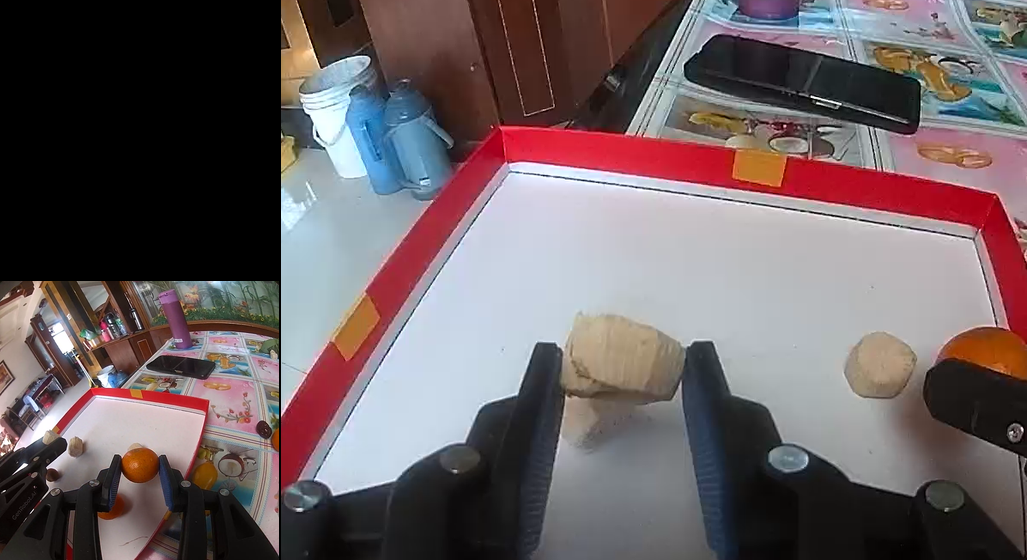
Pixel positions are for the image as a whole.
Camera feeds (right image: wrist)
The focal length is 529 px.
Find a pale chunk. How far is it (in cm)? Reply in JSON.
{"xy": [623, 356], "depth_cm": 11.5}
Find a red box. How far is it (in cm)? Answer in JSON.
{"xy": [750, 169], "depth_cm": 24.3}
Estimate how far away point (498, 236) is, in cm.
24.3
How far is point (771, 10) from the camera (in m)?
0.463
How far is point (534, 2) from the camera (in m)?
1.384
